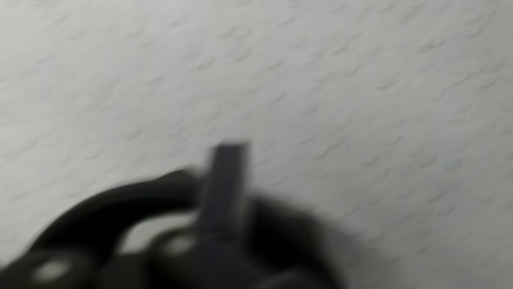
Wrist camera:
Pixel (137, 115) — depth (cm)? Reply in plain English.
I'd estimate 30.5 cm.

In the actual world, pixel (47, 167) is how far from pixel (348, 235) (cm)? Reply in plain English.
Just about 13.1 cm.

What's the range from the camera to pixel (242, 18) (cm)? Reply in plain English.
The depth is 28.4 cm.

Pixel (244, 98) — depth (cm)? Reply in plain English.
About 29.4 cm from the camera.

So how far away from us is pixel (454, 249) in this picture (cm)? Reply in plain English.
Close to 30.0 cm.

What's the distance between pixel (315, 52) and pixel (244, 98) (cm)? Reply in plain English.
They're about 3.5 cm apart.

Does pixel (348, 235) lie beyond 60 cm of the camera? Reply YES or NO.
NO

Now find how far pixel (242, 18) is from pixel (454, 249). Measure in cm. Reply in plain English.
Estimated: 12.8 cm.

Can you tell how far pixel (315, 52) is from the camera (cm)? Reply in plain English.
I'd say 28.3 cm.

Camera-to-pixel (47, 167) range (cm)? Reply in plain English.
Its depth is about 31.9 cm.

